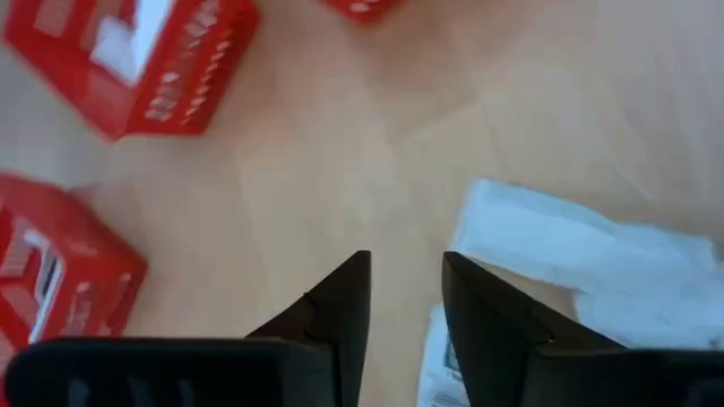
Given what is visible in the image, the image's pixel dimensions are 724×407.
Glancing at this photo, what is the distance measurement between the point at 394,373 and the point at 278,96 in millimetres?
166

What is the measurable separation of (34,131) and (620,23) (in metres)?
0.429

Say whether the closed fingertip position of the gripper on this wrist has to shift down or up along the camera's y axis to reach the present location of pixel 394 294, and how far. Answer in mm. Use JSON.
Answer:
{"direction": "down", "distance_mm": 26}

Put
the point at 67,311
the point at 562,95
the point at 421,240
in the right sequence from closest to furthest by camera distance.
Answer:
the point at 562,95, the point at 421,240, the point at 67,311

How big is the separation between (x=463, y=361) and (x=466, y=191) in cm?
10.2

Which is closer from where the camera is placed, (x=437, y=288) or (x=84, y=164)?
(x=437, y=288)

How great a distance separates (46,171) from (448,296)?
14.32 inches

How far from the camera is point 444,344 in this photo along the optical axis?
0.175m

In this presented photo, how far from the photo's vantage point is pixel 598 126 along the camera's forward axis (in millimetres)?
156

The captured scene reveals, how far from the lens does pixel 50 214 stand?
239 millimetres

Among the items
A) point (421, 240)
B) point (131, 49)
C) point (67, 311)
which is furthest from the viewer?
point (131, 49)

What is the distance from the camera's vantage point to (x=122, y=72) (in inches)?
10.23

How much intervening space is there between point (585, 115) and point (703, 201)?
0.181 feet

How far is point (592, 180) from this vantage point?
0.519ft

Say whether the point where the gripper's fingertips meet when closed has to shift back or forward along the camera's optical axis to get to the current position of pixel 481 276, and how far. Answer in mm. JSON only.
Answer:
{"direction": "back", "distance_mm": 21}

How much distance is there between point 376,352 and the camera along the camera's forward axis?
19.0 cm

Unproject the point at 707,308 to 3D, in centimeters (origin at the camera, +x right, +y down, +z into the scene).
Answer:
(12.8, 3.8, 13.5)

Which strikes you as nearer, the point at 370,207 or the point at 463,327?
the point at 463,327

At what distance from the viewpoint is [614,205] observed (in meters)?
0.155

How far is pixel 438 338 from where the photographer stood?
0.582ft

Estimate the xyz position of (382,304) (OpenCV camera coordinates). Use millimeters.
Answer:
(9, 51, 190)

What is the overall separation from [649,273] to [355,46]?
0.561 ft

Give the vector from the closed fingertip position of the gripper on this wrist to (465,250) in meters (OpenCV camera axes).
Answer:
(0.038, 0.002, 0.067)

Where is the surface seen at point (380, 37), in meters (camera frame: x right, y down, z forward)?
(0.008, -0.089, 0.191)

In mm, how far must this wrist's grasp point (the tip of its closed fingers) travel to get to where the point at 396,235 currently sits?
80

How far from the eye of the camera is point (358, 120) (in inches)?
7.68
